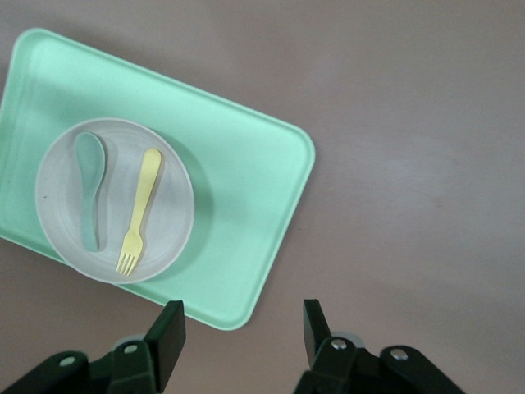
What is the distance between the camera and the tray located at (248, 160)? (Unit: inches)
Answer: 15 inches
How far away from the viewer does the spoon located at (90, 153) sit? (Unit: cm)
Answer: 38 centimetres
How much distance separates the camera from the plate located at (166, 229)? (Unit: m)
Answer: 0.40 metres
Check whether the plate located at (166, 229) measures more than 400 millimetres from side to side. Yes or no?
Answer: no
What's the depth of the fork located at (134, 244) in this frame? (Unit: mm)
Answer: 399 millimetres
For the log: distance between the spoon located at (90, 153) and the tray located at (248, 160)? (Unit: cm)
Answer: 19 centimetres
